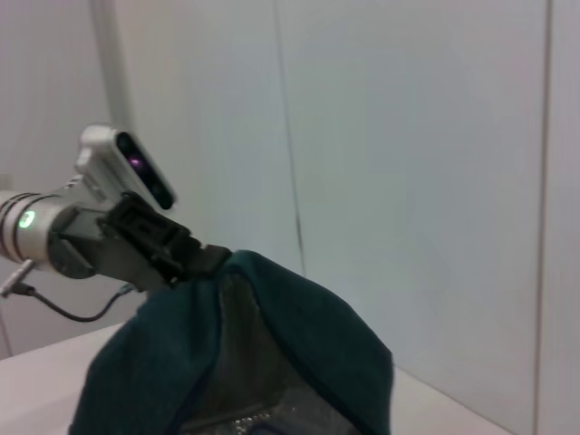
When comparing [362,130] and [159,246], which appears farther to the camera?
[362,130]

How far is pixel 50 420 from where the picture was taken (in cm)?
63.9

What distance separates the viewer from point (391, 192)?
54.3cm

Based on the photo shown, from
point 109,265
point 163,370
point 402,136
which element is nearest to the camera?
point 163,370

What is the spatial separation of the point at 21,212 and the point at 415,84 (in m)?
0.333

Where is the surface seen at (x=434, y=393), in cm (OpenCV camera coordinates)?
(13.9, 17.6, 55.6)

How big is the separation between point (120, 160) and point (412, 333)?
337mm

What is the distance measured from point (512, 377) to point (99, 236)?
0.352m

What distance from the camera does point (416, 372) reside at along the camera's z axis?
0.581m

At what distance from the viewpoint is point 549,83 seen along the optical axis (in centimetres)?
37.9

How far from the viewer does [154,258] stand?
32.7 cm

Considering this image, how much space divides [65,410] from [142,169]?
37.0 cm

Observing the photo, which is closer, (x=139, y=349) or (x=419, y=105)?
(x=139, y=349)

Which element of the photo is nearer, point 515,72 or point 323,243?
point 515,72

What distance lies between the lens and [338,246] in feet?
2.109

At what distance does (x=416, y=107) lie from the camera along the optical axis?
1.600 ft

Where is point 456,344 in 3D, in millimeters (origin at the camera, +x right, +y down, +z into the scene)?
(151, 119, 519)

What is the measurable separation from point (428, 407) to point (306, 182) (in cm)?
28.4

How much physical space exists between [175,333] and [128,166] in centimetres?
20.1

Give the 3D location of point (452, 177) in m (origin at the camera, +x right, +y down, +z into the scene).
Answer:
(0.135, -0.036, 0.474)

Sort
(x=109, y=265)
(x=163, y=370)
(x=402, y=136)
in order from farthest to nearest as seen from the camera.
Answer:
(x=402, y=136) → (x=109, y=265) → (x=163, y=370)

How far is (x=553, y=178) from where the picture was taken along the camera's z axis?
1.293 feet

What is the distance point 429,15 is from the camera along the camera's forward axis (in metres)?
0.447
